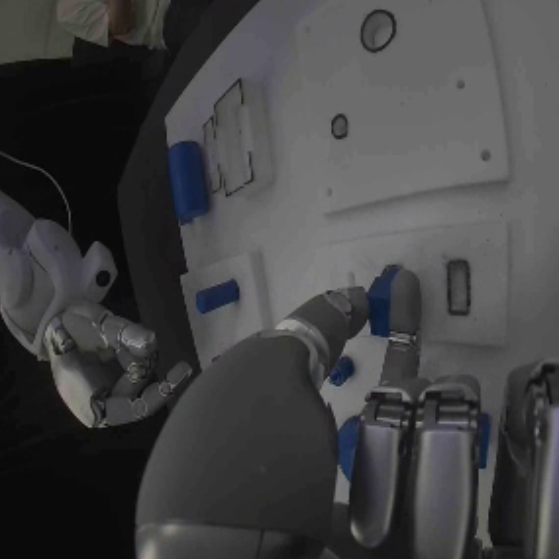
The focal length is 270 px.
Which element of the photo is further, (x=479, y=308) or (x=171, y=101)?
(x=171, y=101)

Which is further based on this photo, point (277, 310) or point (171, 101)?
point (171, 101)

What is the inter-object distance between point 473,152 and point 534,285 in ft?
0.203

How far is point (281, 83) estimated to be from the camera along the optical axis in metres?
0.180

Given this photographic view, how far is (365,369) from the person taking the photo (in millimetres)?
167

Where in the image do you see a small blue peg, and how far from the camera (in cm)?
[385,299], 12.4 cm

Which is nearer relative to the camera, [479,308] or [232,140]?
[479,308]

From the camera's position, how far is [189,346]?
347 mm

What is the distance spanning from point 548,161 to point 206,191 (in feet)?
0.847

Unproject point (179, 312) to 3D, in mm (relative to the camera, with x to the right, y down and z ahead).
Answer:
(-135, 31, 351)

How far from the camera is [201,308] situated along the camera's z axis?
0.664 ft

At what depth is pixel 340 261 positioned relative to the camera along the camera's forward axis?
161mm

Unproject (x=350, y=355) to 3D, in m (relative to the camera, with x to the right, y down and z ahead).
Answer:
(0.047, 0.041, 0.173)

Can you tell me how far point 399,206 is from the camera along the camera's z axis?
5.43 inches

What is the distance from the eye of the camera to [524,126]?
8.7 centimetres

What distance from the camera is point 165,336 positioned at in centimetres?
40.1

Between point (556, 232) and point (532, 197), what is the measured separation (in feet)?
0.060

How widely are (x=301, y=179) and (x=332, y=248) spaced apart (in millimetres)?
46
